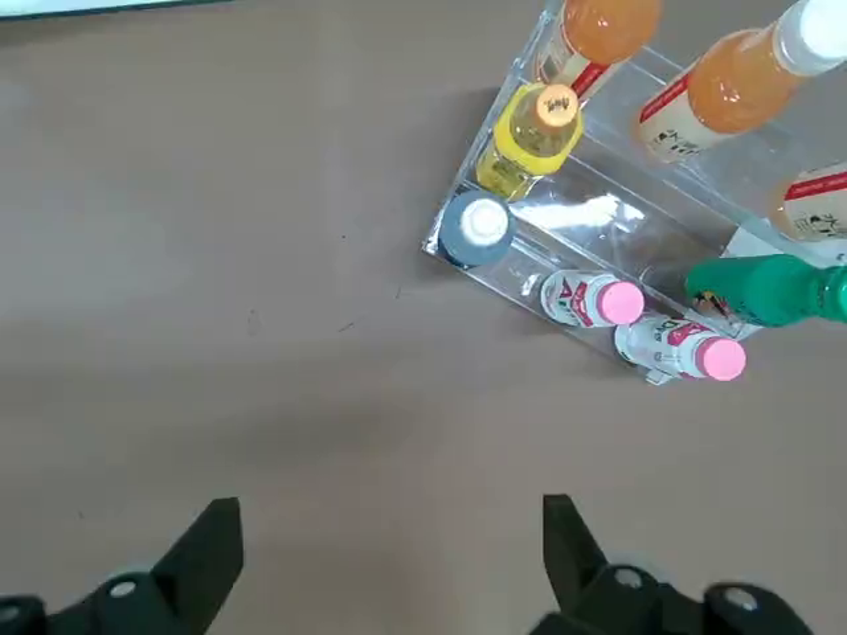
distance gripper fingertips→the orange bottle @ (748, 76)?
32.2 centimeters.
L/R offset to the paler yellow bottle @ (539, 126) from the tips?
8.5 centimeters right.
Along the approach direction, how far must the gripper still advance to reach the paler yellow bottle @ (539, 126)?
21.2 centimeters.
For the hand to aim right at the paler yellow bottle @ (539, 126), up or down according to its camera?
Up.
